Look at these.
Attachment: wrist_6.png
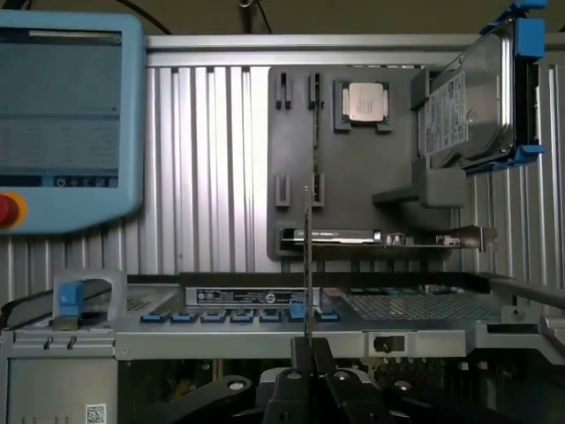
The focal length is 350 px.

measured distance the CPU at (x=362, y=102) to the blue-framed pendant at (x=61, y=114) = 31.5 cm
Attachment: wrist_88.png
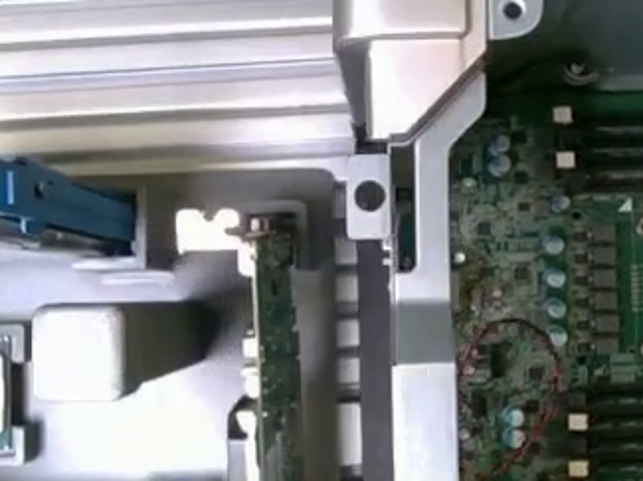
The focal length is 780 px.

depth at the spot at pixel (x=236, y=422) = 30.1 cm
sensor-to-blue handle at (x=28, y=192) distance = 25.0 cm
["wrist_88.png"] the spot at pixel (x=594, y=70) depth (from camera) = 32.9 cm
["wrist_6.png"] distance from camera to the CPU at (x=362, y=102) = 37.6 cm
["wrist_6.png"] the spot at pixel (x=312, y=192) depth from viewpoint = 37.0 cm
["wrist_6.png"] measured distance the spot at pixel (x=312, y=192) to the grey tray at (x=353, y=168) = 5.7 cm
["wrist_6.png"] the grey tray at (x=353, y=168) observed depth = 38.8 cm
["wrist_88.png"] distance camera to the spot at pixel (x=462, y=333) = 35.3 cm
